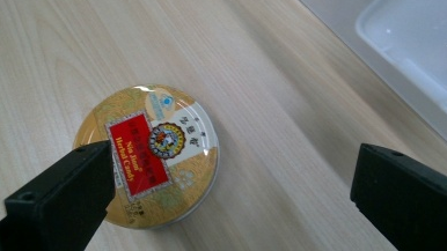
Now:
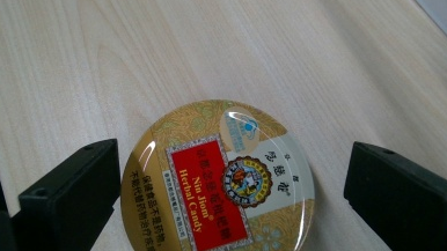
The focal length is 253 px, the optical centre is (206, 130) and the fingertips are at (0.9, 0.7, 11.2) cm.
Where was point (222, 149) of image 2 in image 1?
[147, 119]
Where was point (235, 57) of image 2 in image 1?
[166, 57]
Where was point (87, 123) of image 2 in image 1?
[49, 119]
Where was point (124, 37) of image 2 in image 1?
[77, 51]
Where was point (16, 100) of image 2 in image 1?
out of view
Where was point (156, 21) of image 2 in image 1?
[102, 36]
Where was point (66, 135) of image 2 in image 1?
[31, 131]
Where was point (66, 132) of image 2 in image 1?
[31, 128]
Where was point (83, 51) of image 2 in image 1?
[44, 65]
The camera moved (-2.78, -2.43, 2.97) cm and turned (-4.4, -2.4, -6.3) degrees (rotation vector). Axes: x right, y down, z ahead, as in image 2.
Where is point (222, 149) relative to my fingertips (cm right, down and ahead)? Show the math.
In image 1: (147, 119)
Lens distortion: small
Without the rotation = (147, 119) rotated by (4.4, 2.4, 6.3) degrees = (160, 94)
Parallax in x = 160 − 222 = -62 px
Pixels from centre = 160 − 206 = -46 px
Depth = (focal length × move right − pixels from centre × move ahead) ÷ parallax = (253 × (-2.78) − (-46) × 2.97) ÷ (-62) = (-703.34 − (-136.62)) ÷ (-62) = -566.72 ÷ (-62) = 9.1 cm
Right of the camera = (x − centre x) × depth ÷ focal length = (222 − 206) × 9.1 ÷ 253 = 0.6 cm
Down from the camera = (y − centre y) × depth ÷ focal length = (149 − 130) × 9.1 ÷ 253 = 0.7 cm
Offset = (right, down, depth) − fingertips = (0.6, 0.7, 9.1) − (0.9, 0.7, 11.2) = (-0.3, 0.0, -2.1) cm
Would the fingertips close on that exact spot? yes
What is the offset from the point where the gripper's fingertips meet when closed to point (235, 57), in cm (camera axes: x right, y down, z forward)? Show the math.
In image 1: (166, 57)
Lens distortion: small
Without the rotation = (166, 57) rotated by (4.4, 2.4, 6.3) degrees = (185, 32)
Parallax in x = 185 − 235 = -50 px
Pixels from centre = 185 − 206 = -21 px
Depth = (focal length × move right − pixels from centre × move ahead) ÷ parallax = (253 × (-2.78) − (-21) × 2.97) ÷ (-50) = (-703.34 − (-62.37)) ÷ (-50) = -640.97 ÷ (-50) = 12.8 cm
Right of the camera = (x − centre x) × depth ÷ focal length = (235 − 206) × 12.8 ÷ 253 = 1.5 cm
Down from the camera = (y − centre y) × depth ÷ focal length = (57 − 130) × 12.8 ÷ 253 = -3.7 cm
Offset = (right, down, depth) − fingertips = (1.5, -3.7, 12.8) − (0.9, 0.7, 11.2) = (0.6, -4.4, 1.6) cm
Would the fingertips close on that exact spot? no
